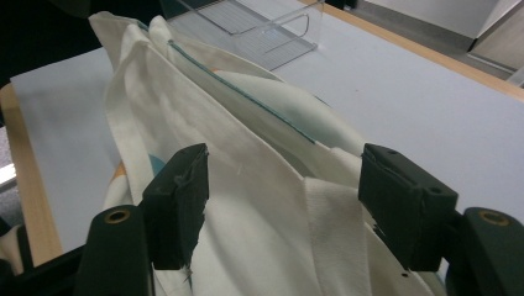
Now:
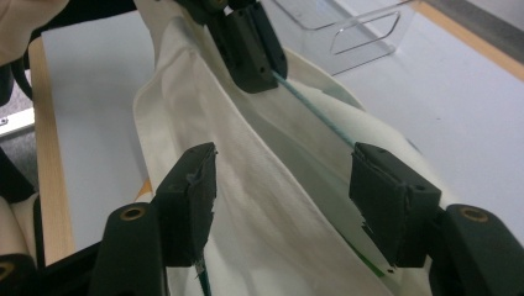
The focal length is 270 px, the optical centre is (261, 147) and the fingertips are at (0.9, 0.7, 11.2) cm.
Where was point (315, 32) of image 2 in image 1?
[241, 36]
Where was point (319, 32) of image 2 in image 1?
[244, 35]
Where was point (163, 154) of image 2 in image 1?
[132, 140]
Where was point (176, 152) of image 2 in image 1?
[142, 137]
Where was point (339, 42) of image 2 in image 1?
[265, 43]
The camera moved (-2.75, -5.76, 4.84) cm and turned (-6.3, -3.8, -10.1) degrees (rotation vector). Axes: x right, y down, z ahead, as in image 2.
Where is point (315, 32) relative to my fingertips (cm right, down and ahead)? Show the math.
Match in image 1: (241, 36)
Lens distortion: small
Without the rotation = (241, 36) rotated by (6.3, 3.8, 10.1) degrees = (282, -1)
Parallax in x = 282 - 315 = -33 px
Pixels from centre = 282 - 261 = 21 px
Depth = (focal length × move right - pixels from centre × move ahead) / parallax = (270 × (-2.75) - 21 × 4.84) / (-33) = (-742.5 - 101.64) / (-33) = -844.14 / (-33) = 25.6 cm
Right of the camera = (x - centre x) × depth / focal length = (315 - 261) × 25.6 / 270 = 5.1 cm
Down from the camera = (y - centre y) × depth / focal length = (32 - 147) × 25.6 / 270 = -10.9 cm
Offset = (right, down, depth) - fingertips = (5.1, -10.9, 25.6) - (0.9, 0.7, 11.2) = (4.2, -11.6, 14.4) cm
If I closed now, would that point be between the fingertips? no
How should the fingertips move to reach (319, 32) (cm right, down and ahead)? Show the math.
Match in image 1: (244, 35)
Lens distortion: small
Without the rotation = (244, 35) rotated by (6.3, 3.8, 10.1) degrees = (285, -1)
Parallax in x = 285 - 319 = -34 px
Pixels from centre = 285 - 261 = 24 px
Depth = (focal length × move right - pixels from centre × move ahead) / parallax = (270 × (-2.75) - 24 × 4.84) / (-34) = (-742.5 - 116.16) / (-34) = -858.66 / (-34) = 25.3 cm
Right of the camera = (x - centre x) × depth / focal length = (319 - 261) × 25.3 / 270 = 5.4 cm
Down from the camera = (y - centre y) × depth / focal length = (32 - 147) × 25.3 / 270 = -10.8 cm
Offset = (right, down, depth) - fingertips = (5.4, -10.8, 25.3) - (0.9, 0.7, 11.2) = (4.5, -11.5, 14.1) cm
If I closed now, would that point be between the fingertips? no
